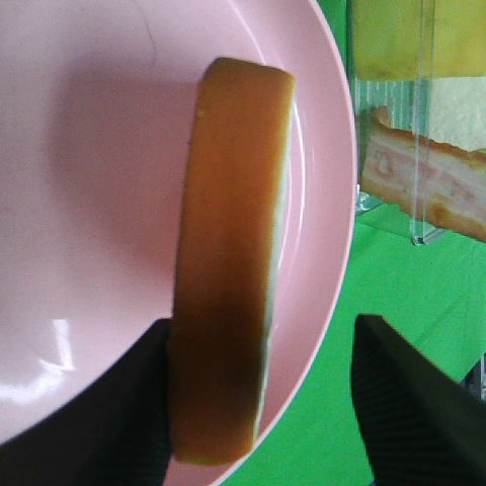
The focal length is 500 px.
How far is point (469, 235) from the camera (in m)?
0.252
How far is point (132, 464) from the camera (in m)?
0.080
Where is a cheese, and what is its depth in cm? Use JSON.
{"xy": [396, 34], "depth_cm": 25.7}
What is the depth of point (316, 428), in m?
0.319
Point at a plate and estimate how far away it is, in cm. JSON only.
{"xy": [70, 93], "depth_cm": 15.7}
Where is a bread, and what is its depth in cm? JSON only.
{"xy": [237, 172], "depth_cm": 9.2}
